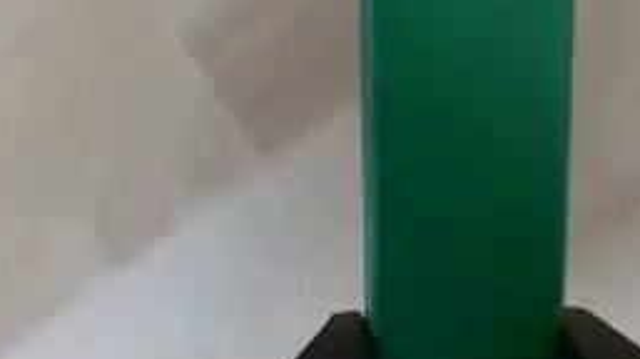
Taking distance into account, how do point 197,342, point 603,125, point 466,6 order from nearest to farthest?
point 466,6, point 603,125, point 197,342

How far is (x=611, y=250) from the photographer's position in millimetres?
142

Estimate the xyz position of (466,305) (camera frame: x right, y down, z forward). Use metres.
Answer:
(0.017, 0.015, 0.092)

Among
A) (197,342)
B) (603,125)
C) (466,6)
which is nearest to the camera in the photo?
(466,6)

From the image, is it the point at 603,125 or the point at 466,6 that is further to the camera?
the point at 603,125

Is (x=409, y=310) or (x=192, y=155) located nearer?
(x=409, y=310)

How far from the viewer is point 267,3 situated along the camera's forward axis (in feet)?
0.47

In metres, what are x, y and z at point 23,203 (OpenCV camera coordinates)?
(-0.057, 0.005, 0.162)

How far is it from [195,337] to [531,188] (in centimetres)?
9.0

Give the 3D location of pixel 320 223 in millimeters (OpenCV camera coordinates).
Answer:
(0, 8, 151)

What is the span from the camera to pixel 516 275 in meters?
0.09

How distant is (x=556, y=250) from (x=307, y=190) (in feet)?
0.21

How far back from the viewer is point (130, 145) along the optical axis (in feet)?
0.51

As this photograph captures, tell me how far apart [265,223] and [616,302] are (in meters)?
0.07

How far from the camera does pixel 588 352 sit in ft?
0.29

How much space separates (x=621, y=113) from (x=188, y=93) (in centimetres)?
7.8

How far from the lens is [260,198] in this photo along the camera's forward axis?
0.499ft

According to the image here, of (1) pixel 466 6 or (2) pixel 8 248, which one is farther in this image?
(2) pixel 8 248

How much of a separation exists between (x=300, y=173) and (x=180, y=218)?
25mm

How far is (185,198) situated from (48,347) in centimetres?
4.4

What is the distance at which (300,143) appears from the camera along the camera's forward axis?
14.9cm

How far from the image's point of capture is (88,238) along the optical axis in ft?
0.53

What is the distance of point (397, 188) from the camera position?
0.09 meters
